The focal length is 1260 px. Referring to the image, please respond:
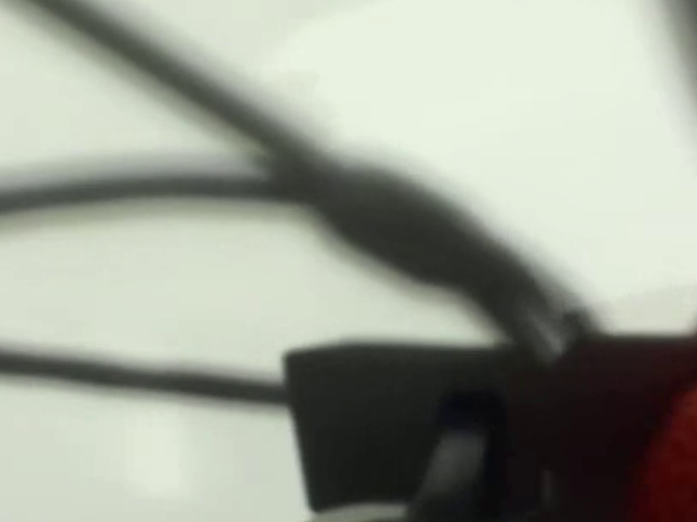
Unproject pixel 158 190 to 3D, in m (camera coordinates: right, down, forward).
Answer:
(-0.022, -0.008, 0.156)

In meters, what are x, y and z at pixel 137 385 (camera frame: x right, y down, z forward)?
(-0.028, 0.017, 0.174)

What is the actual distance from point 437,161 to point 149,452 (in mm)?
65

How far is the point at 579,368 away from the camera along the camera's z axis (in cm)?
15.7

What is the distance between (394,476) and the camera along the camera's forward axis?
174mm

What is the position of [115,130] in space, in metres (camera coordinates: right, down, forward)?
(-0.027, -0.015, 0.152)

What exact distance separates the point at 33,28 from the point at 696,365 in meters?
0.087

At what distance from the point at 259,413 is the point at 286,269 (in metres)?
0.025

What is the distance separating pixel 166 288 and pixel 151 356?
0.012 m

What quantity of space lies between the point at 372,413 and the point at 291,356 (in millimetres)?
13

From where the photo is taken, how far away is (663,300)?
14.8 cm

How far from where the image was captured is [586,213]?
14.4 centimetres

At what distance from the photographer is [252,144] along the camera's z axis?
0.489 ft

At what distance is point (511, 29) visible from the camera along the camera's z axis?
134 mm

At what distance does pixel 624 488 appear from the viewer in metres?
0.166

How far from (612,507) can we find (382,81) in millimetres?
68

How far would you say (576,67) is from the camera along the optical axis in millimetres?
135

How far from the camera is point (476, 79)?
0.453ft

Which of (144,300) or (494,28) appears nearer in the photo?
(494,28)
